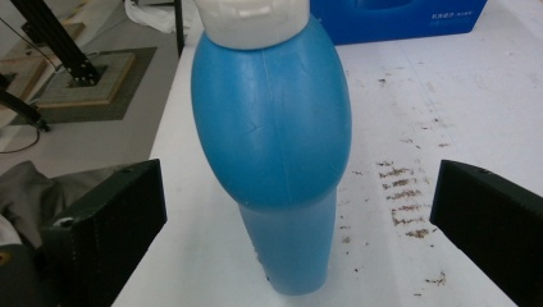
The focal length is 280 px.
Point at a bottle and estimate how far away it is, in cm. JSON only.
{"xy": [275, 142], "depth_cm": 8.0}
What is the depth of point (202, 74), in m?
0.09
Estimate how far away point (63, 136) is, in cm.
128.6
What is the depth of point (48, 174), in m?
1.16
